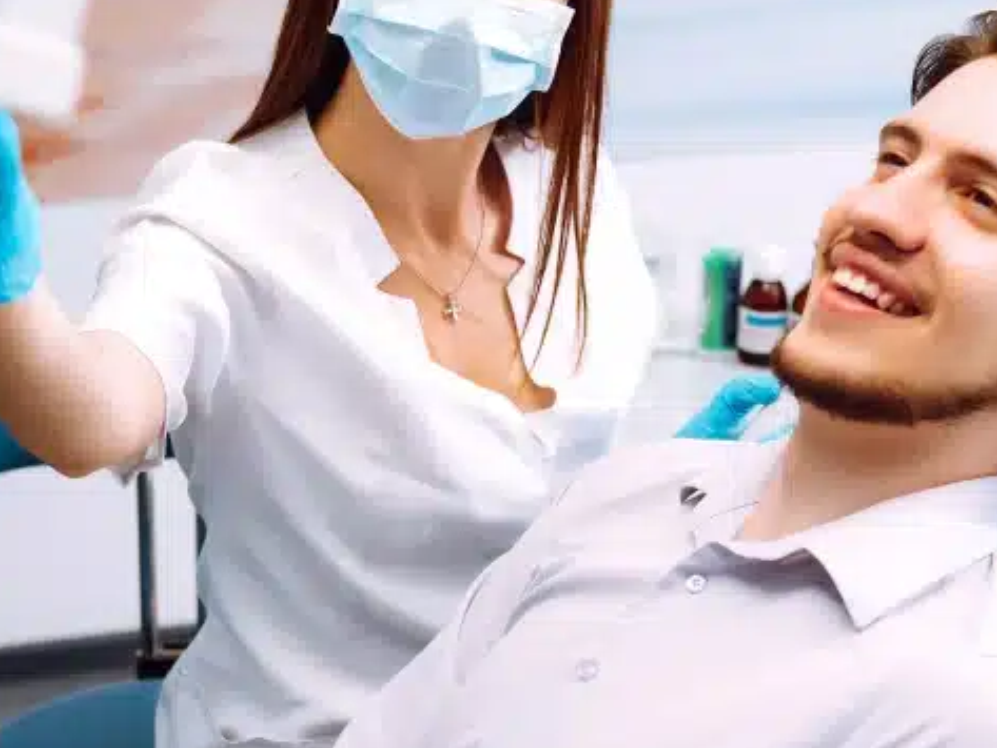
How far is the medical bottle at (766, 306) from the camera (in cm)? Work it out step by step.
Opposite edges: (768, 246), (759, 367)
Real size ≈ 15.0 cm
Size in the image = √((768 - 759)² + (367 - 246)²) = 121 px
Focal length ≈ 1940 px
Depth = focal length · real size / size in the image = 1940 · 15.0 / 121 = 240.5 cm
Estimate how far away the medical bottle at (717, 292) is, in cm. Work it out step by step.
Opposite edges: (721, 246), (718, 351)
Real size ≈ 13.8 cm
Size in the image = √((721 - 718)² + (351 - 246)²) = 105 px
Depth = focal length · real size / size in the image = 1940 · 13.8 / 105 = 255.0 cm
